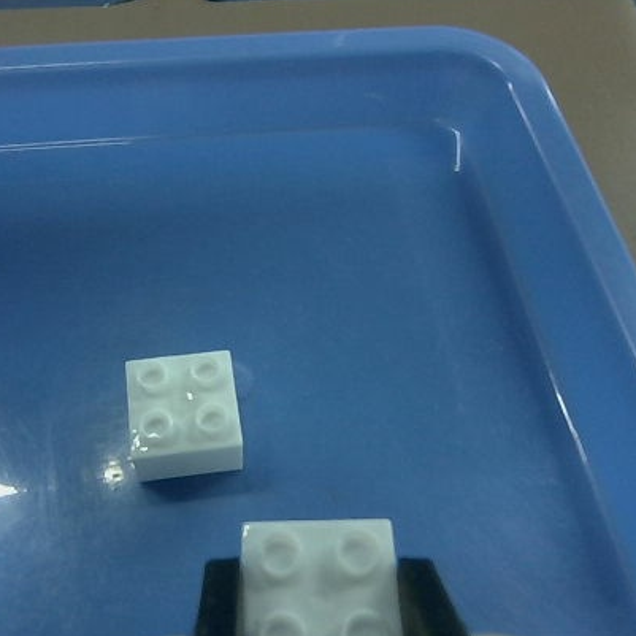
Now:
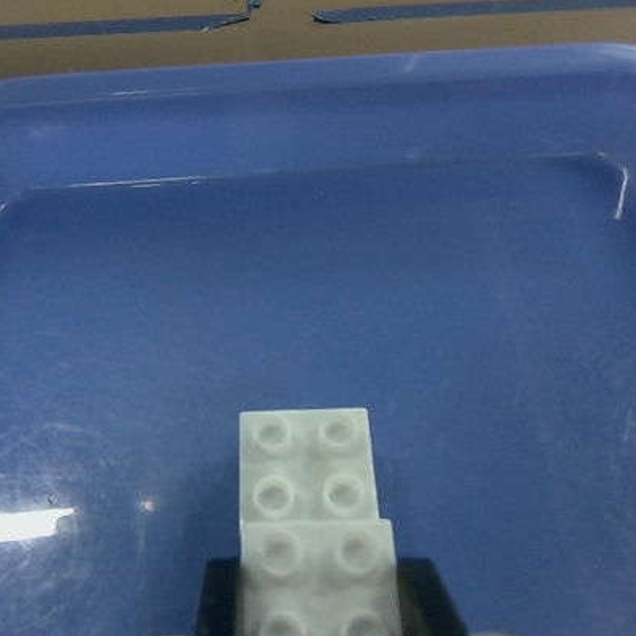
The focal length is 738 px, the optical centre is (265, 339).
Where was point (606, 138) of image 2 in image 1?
[444, 108]
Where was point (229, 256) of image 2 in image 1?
[125, 208]
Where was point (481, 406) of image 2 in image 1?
[329, 328]
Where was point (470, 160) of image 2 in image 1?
[332, 127]
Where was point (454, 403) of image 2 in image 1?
[307, 326]
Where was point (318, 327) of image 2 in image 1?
[199, 267]
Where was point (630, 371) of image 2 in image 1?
[447, 298]
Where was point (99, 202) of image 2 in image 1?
[11, 162]
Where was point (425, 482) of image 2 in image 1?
[281, 387]
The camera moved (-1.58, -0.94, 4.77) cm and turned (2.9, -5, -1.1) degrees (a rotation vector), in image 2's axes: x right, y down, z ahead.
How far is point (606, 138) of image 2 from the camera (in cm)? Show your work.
In image 1: (444, 108)
Lens distortion: small
Corrected for the turn = (444, 108) rotated by (-2.9, 5, 1.1) degrees = (515, 147)
Parallax in x = 515 - 606 = -91 px
Pixels from centre = 515 - 265 = 250 px
Depth = (focal length × move right - pixels from centre × move ahead) / parallax = (738 × (-1.58) - 250 × 4.77) / (-91) = (-1166.04 - 1192.5) / (-91) = -2358.54 / (-91) = 25.9 cm
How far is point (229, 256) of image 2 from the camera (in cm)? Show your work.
In image 1: (125, 208)
Lens distortion: small
Corrected for the turn = (125, 208) rotated by (-2.9, 5, 1.1) degrees = (194, 246)
Parallax in x = 194 - 229 = -35 px
Pixels from centre = 194 - 265 = -71 px
Depth = (focal length × move right - pixels from centre × move ahead) / parallax = (738 × (-1.58) - (-71) × 4.77) / (-35) = (-1166.04 - (-338.67)) / (-35) = -827.37 / (-35) = 23.6 cm
